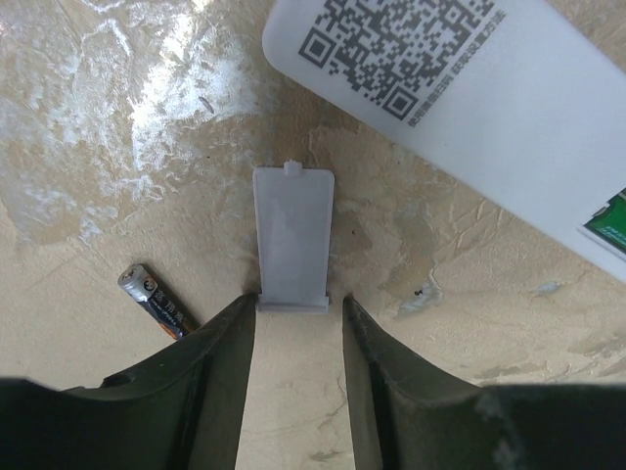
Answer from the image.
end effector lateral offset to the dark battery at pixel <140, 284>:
Left 5.4 centimeters.
